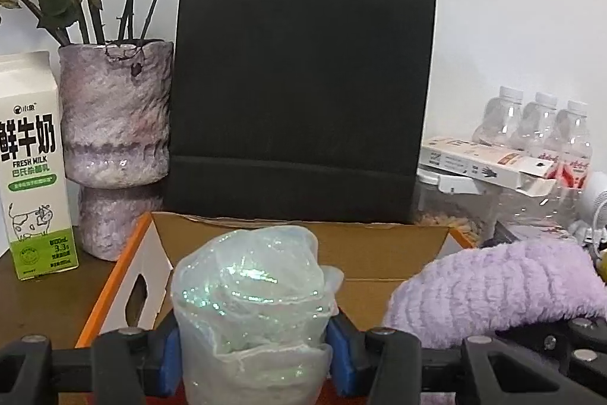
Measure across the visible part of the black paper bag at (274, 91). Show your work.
Real span ≈ 25.1 cm
Endpoints: (172, 83), (425, 104)
Apparent span = sqrt((425 - 172)^2 + (104 - 83)^2) = 254 px
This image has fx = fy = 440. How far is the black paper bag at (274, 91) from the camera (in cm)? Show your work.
Depth = focal length * real span / apparent span = 440 * 25.1 / 254 = 43.5 cm
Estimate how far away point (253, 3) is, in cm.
39.5
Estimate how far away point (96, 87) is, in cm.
39.9
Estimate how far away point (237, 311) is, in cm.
11.1
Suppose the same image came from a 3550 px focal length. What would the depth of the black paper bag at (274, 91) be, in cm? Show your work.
Depth = focal length * real span / apparent span = 3550 * 25.1 / 254 = 350.8 cm
